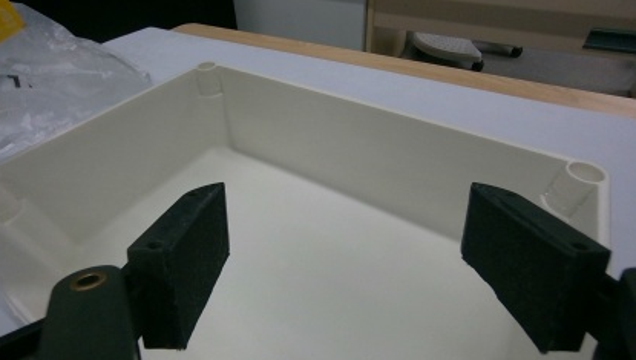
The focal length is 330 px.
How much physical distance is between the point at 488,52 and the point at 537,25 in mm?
785

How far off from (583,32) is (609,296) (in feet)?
4.79

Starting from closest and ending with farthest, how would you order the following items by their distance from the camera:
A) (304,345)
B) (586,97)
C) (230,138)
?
(304,345), (230,138), (586,97)

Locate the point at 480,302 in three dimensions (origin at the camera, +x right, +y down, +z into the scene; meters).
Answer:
(0.097, 0.074, 0.199)

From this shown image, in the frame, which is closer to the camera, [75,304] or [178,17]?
[75,304]

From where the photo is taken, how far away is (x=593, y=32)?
1117 millimetres

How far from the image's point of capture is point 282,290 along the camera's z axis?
0.689 ft

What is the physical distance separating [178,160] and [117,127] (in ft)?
0.20

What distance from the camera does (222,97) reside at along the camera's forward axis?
0.29 metres

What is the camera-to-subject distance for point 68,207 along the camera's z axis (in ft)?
0.74

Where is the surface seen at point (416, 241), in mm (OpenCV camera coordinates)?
(69, 43, 235)

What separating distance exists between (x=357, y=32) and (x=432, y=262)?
4.776 ft

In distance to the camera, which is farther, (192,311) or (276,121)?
(276,121)

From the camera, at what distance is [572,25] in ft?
3.71

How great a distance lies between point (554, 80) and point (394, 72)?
1660mm

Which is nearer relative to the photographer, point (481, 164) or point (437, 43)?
point (481, 164)

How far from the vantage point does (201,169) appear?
11.84 inches

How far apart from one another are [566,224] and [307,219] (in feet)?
0.62

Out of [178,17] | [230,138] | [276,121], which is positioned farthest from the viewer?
[178,17]

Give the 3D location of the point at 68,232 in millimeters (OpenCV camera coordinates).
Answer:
(-175, 36, 230)

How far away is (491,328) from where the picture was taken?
18.7 centimetres

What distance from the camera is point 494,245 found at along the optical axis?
86 millimetres

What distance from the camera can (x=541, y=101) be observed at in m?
0.37
